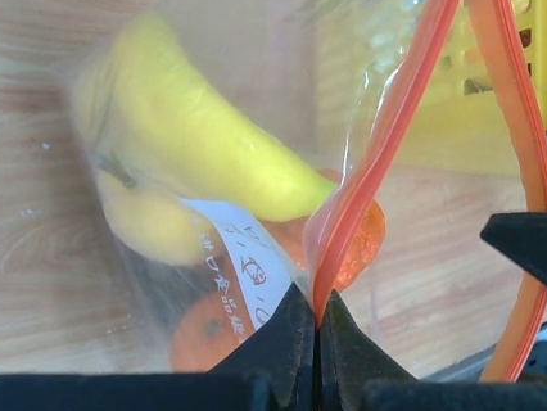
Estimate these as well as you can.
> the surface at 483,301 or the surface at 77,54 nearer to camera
surface at 77,54
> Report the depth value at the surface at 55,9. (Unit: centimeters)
32.0
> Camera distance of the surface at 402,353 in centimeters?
45.3
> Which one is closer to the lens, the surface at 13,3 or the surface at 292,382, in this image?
surface at 292,382
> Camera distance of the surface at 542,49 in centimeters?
20.3
